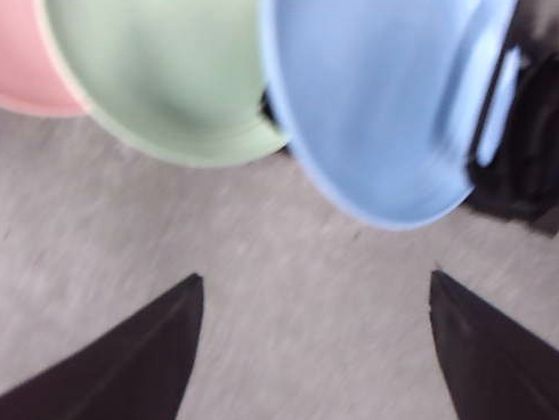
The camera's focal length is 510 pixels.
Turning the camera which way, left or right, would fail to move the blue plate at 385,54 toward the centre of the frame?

Left

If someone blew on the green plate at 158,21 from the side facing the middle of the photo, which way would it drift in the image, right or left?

Left

